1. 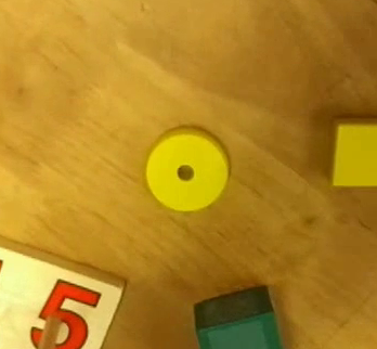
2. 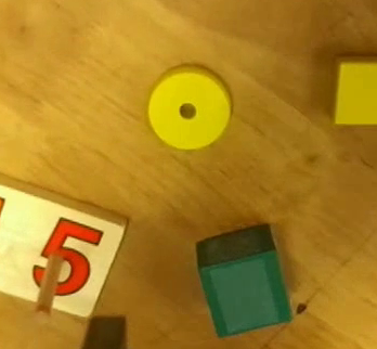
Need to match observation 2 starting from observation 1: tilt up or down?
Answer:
down
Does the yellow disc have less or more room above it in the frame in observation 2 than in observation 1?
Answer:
less
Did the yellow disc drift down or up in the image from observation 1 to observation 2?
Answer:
up
